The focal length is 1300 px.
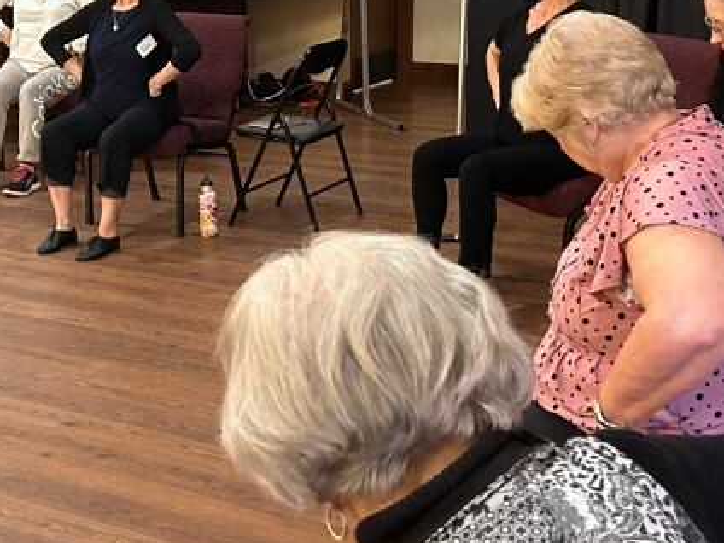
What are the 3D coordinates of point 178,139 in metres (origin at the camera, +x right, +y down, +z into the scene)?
(-0.74, -0.54, 5.21)

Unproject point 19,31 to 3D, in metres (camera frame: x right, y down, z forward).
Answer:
(-1.69, -1.19, 6.29)

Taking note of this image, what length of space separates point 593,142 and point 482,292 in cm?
101

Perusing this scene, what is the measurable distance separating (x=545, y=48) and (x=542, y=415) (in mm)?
610

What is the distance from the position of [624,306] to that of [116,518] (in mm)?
1317

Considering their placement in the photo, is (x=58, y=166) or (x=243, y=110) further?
(x=243, y=110)

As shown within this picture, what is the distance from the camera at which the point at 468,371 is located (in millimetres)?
1153

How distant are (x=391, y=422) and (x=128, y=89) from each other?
426 cm

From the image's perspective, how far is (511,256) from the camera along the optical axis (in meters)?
5.01

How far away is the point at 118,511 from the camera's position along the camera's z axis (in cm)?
288

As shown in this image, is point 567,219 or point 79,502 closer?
point 79,502

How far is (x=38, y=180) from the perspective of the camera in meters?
6.10

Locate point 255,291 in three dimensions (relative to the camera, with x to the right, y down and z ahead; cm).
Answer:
(-10, 2, 119)

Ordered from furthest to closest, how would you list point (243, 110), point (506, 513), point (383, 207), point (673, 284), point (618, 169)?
point (243, 110) > point (383, 207) > point (618, 169) > point (673, 284) > point (506, 513)

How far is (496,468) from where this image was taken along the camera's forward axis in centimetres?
112

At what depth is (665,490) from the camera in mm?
1171

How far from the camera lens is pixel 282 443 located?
1.15 m

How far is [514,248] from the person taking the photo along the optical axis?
202 inches

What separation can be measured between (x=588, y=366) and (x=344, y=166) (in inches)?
160

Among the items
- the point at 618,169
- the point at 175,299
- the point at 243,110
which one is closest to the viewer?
the point at 618,169

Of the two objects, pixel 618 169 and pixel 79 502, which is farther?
pixel 79 502

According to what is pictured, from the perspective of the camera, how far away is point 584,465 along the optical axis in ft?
3.69

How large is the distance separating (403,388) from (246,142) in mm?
6246
